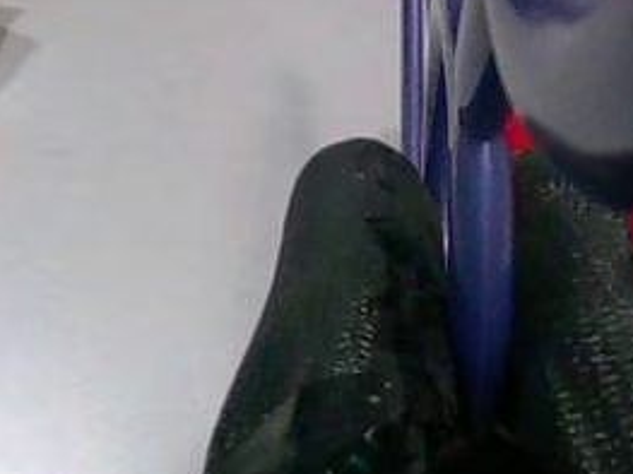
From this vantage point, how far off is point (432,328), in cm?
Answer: 6.8 cm
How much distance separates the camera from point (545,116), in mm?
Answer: 66 mm
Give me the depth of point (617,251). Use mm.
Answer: 71 mm
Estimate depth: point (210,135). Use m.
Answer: 0.355 m
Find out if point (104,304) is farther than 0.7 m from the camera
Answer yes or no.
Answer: No
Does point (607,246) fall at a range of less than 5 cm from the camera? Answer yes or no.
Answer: No
